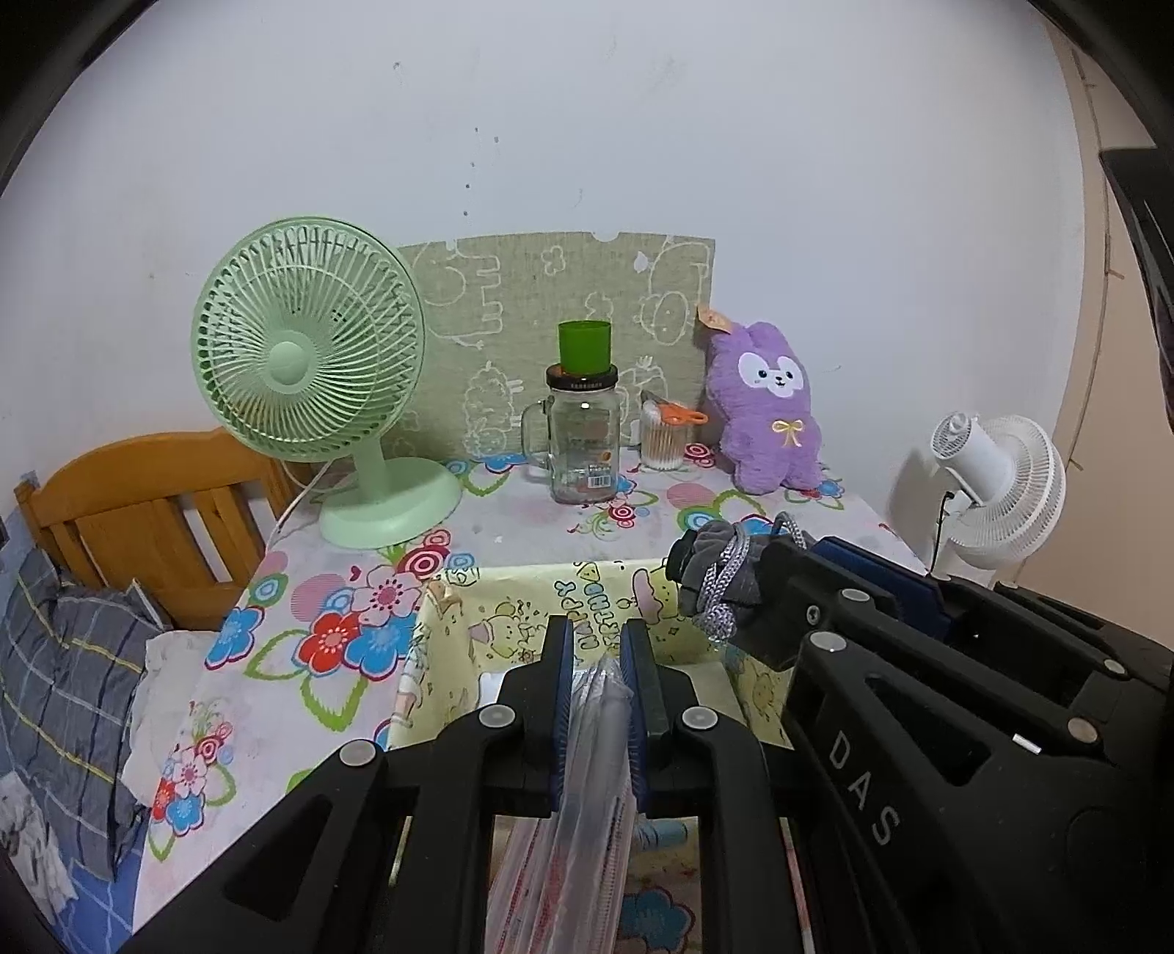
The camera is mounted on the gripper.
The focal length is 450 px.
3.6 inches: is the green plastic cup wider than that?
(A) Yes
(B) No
B
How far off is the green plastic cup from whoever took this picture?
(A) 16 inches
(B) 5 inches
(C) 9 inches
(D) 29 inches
A
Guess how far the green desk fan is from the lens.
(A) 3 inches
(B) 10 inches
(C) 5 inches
B
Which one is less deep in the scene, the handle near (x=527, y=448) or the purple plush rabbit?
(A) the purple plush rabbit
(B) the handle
A
